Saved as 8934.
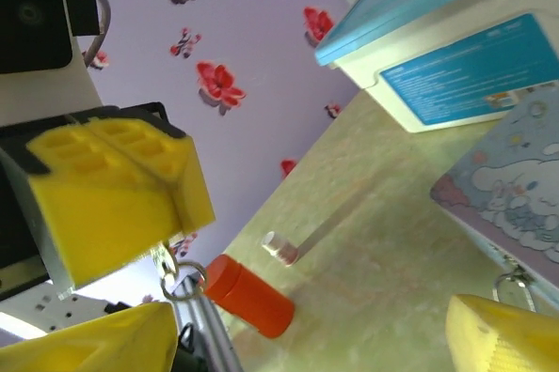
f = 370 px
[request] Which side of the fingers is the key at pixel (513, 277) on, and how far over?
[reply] Right by 13.7 cm.
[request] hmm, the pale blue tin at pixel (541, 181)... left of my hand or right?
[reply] Right.
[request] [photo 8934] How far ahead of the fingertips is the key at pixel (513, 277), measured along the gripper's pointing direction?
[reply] 12.1 cm.
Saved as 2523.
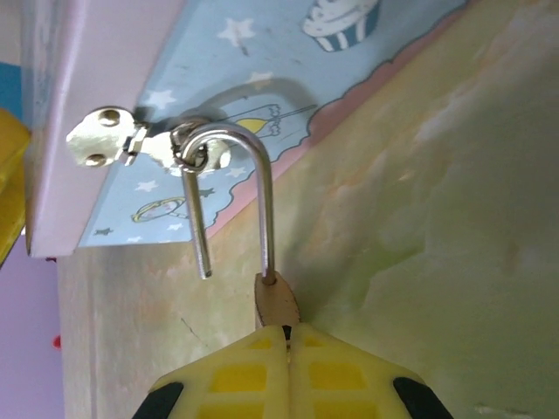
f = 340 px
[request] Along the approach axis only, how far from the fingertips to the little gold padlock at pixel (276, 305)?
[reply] 2.0 cm.
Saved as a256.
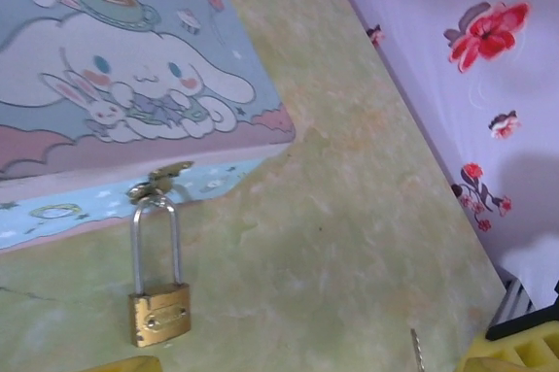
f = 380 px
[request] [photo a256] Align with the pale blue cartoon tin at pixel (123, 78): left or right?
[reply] Left.
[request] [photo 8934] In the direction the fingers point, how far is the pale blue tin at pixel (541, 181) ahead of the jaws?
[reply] 14.1 cm.
